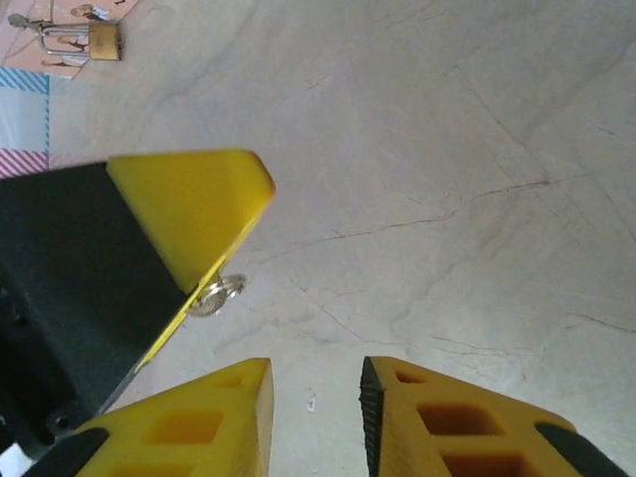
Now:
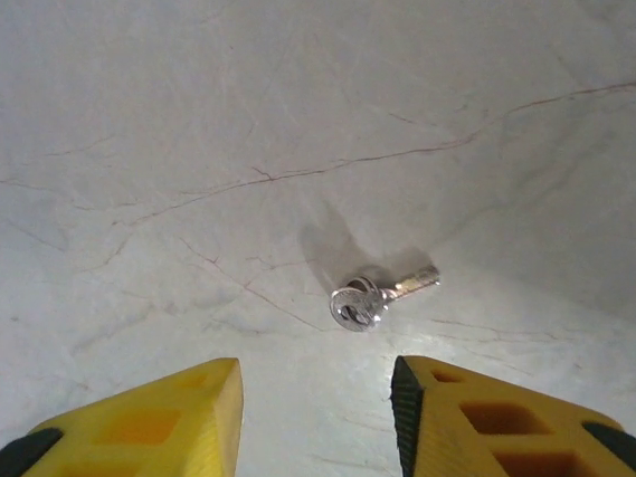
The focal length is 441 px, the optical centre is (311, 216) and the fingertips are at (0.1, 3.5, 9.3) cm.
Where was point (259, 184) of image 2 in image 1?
[334, 240]
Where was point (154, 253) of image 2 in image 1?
[270, 283]
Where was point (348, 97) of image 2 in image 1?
[385, 187]
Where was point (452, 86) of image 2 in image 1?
[441, 181]
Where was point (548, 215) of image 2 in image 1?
[499, 265]
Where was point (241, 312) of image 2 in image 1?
[318, 326]
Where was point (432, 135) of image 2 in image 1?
[431, 211]
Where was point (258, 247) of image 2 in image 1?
[331, 281]
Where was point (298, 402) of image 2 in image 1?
[349, 396]
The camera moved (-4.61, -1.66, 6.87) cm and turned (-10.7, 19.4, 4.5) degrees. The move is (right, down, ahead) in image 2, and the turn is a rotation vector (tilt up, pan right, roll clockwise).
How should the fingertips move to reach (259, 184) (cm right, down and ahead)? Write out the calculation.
In image 1: (334, 240)
Lens distortion: small
Without the rotation = (334, 240) rotated by (10.7, -19.4, -4.5) degrees = (179, 160)
Disparity in x = 179 - 259 = -80 px
Pixels from centre = 179 - 311 = -132 px
Depth = (focal length * move right - pixels from centre * move ahead) / disparity = (441 * (-4.61) - (-132) * 6.87) / (-80) = (-2033.01 - (-906.84)) / (-80) = -1126.17 / (-80) = 14.1 cm
Right of the camera = (x - centre x) * depth / focal length = (259 - 311) * 14.1 / 441 = -1.7 cm
Down from the camera = (y - centre y) * depth / focal length = (184 - 216) * 14.1 / 441 = -1.0 cm
Offset = (right, down, depth) - fingertips = (-1.7, -1.0, 14.1) - (0.1, 3.5, 9.3) = (-1.8, -4.5, 4.8) cm
Would the fingertips close on that exact spot? no
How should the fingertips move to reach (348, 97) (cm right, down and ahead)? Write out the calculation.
In image 1: (385, 187)
Lens distortion: small
Without the rotation = (385, 187) rotated by (10.7, -19.4, -4.5) degrees = (228, 101)
Disparity in x = 228 - 348 = -120 px
Pixels from centre = 228 - 311 = -83 px
Depth = (focal length * move right - pixels from centre * move ahead) / disparity = (441 * (-4.61) - (-83) * 6.87) / (-120) = (-2033.01 - (-570.21)) / (-120) = -1462.8 / (-120) = 12.2 cm
Right of the camera = (x - centre x) * depth / focal length = (348 - 311) * 12.2 / 441 = 1.0 cm
Down from the camera = (y - centre y) * depth / focal length = (97 - 216) * 12.2 / 441 = -3.3 cm
Offset = (right, down, depth) - fingertips = (1.0, -3.3, 12.2) - (0.1, 3.5, 9.3) = (0.9, -6.8, 2.9) cm
Would the fingertips close on that exact spot? no
